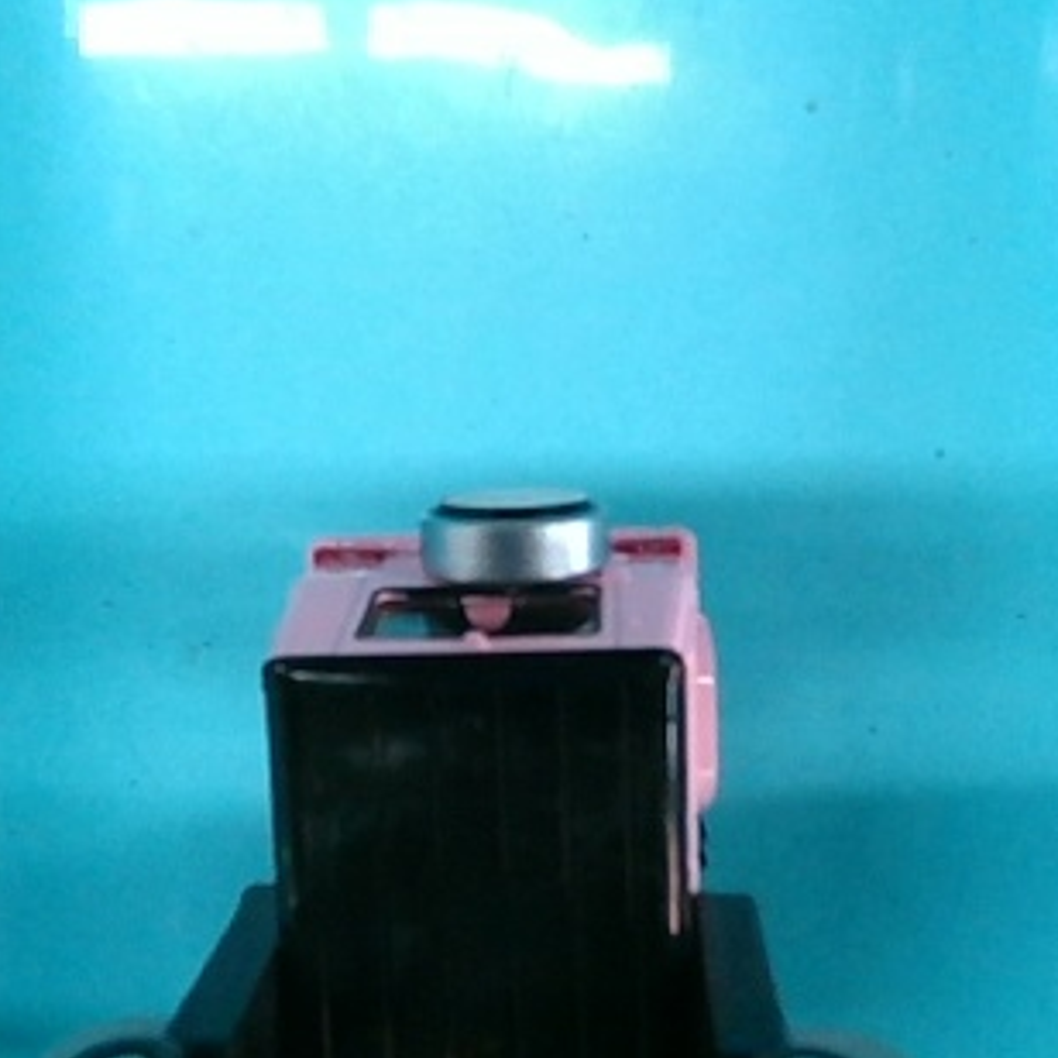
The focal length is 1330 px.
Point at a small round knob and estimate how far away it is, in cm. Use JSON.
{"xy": [523, 534], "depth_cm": 14.9}
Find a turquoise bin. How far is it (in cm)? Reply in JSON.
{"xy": [1035, 145], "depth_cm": 23.2}
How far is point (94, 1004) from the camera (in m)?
0.238
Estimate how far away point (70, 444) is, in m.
0.224
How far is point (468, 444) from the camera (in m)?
0.232
